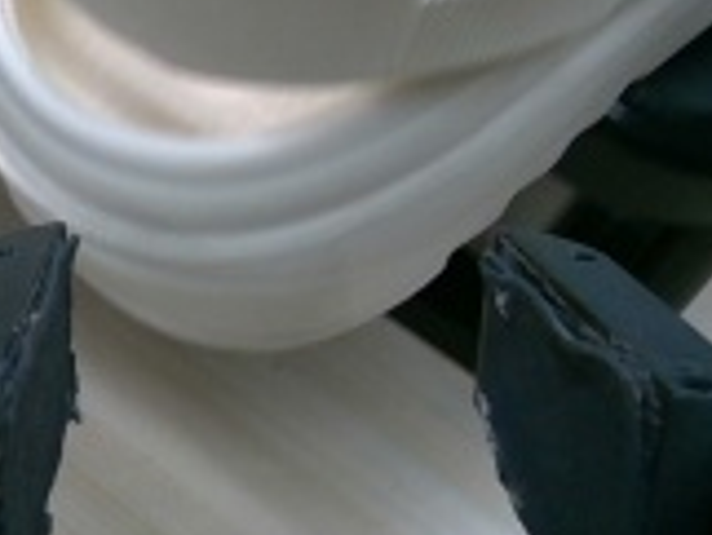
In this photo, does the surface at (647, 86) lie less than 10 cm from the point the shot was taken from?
no
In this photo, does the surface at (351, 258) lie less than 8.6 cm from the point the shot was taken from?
no
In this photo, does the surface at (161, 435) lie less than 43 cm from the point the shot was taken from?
yes
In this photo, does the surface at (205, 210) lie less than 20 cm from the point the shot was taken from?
yes
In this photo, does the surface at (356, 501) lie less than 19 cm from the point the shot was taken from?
no
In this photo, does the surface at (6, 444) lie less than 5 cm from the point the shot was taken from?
no
